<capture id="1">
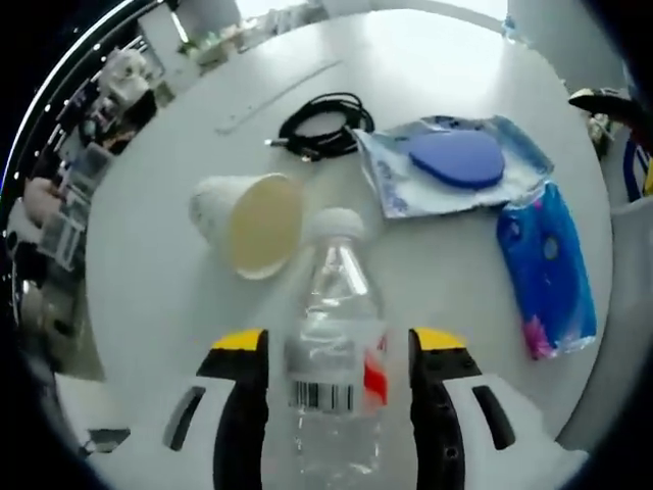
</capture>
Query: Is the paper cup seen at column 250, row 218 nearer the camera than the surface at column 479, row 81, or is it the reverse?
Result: paper cup seen at column 250, row 218
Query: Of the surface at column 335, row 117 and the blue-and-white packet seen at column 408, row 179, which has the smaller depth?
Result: blue-and-white packet seen at column 408, row 179
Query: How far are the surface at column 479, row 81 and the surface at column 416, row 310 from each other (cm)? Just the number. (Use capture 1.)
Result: 41.5
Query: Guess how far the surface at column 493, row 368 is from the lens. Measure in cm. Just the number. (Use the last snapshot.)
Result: 10.3
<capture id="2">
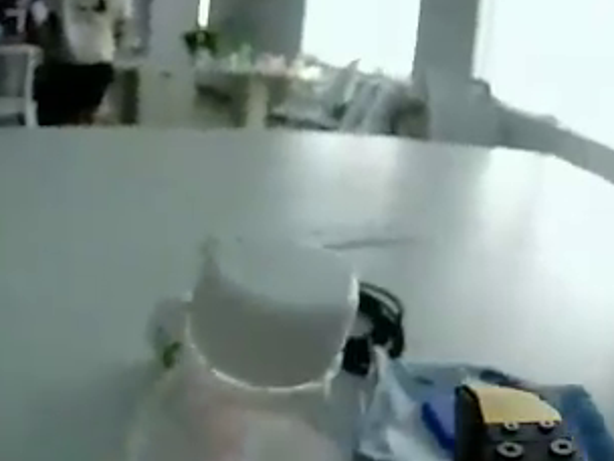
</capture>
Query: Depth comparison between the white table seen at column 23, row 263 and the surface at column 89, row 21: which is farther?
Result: surface at column 89, row 21
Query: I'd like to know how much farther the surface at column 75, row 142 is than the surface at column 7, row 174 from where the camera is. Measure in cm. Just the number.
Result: 19.8
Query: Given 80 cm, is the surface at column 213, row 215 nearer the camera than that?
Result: Yep.
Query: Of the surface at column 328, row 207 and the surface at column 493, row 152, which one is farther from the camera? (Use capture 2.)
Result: surface at column 493, row 152
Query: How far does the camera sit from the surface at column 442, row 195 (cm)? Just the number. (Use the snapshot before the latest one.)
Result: 15.7
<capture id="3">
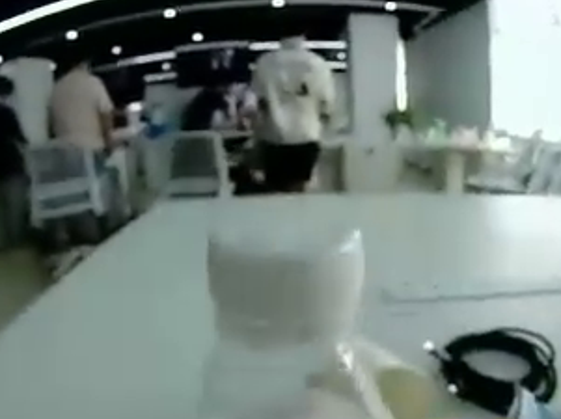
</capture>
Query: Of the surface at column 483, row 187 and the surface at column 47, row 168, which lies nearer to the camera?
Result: surface at column 47, row 168
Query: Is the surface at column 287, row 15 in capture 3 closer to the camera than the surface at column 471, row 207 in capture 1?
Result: Nope.
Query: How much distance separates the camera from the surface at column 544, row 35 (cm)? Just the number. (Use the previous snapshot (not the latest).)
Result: 216.6
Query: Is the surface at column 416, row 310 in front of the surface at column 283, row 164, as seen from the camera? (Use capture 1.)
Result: Yep.
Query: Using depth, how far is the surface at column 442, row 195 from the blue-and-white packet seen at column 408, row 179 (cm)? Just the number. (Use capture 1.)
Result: 3.2
